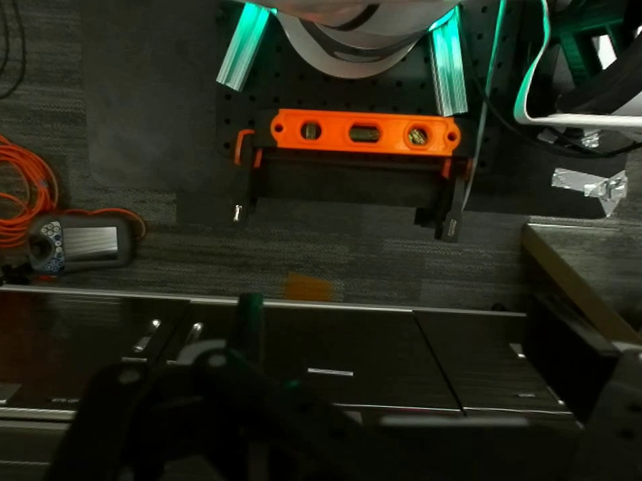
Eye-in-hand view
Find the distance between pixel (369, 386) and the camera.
93.8 cm.
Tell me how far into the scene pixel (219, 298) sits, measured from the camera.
129.1 cm or so.
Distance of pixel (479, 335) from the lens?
I'd estimate 116.9 cm.
